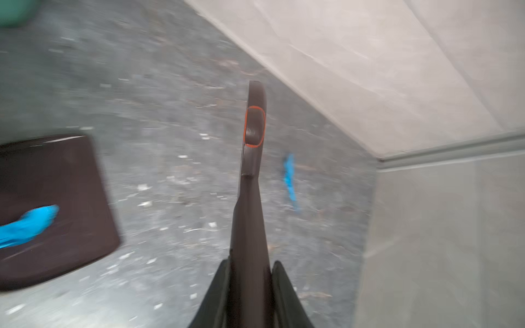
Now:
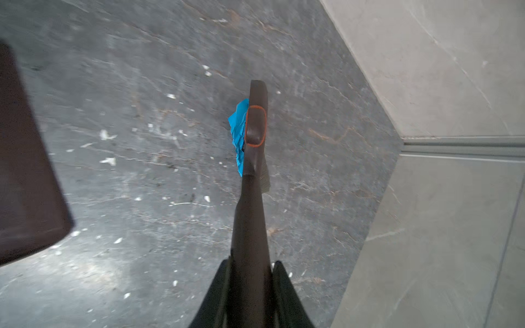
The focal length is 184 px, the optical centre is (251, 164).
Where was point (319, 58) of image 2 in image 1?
[285, 111]
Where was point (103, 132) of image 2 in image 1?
[140, 186]
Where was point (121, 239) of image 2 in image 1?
[153, 259]
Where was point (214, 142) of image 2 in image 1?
[214, 182]
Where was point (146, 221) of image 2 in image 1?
[170, 245]
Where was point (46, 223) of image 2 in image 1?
[106, 250]
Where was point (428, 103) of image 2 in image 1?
[382, 126]
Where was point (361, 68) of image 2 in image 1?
[321, 111]
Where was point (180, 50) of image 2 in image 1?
[186, 128]
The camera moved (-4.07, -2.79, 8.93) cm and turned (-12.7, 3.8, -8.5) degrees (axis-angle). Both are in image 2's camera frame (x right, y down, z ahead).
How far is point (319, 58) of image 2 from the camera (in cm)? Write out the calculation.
In image 1: (285, 111)
Lens distortion: small, but non-square pixels can throw off triangulation
Depth ≈ 30.7 cm
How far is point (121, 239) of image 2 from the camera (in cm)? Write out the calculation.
In image 1: (153, 259)
Lens distortion: small, but non-square pixels can throw off triangulation
Depth ≈ 19.9 cm
